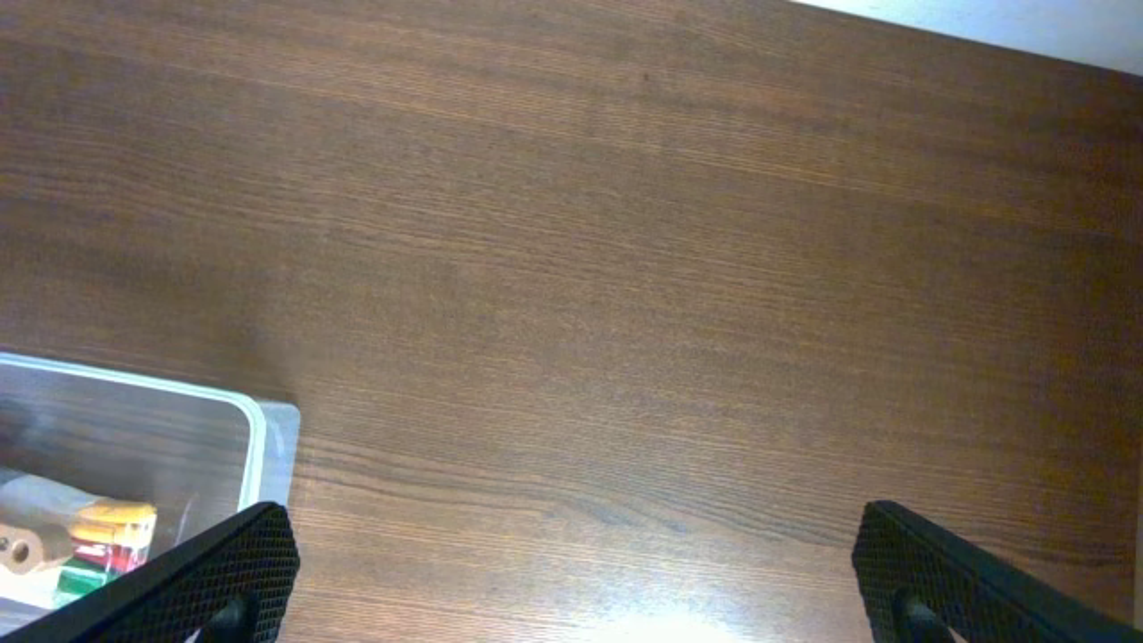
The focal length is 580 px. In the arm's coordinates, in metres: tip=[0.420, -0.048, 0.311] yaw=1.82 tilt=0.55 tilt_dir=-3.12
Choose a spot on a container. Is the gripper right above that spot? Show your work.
Container: at (175, 445)
Going straight down, the gripper lands at: (506, 415)
Offset right in the picture: about -0.221 m
Offset up in the picture: about -0.019 m
Picture right, in the arm's axes = (cos(yaw), sin(yaw)) = (cos(1.82), sin(1.82)) = (-0.247, 0.969)
Picture up, in the arm's axes = (-sin(yaw), cos(yaw)) = (-0.969, -0.247)
Move = offset right * picture right + offset up * picture up = -0.221 * (-0.247, 0.969) + (-0.019) * (-0.969, -0.247) = (0.073, -0.209) m
Target = tip + move = (0.420, -0.048) + (0.073, -0.209) = (0.493, -0.257) m
Distance to move = sqrt(0.073^2 + (-0.209)^2) = 0.221 m
Lined up (within 0.02 m)? 0.221 >= 0.02, so no
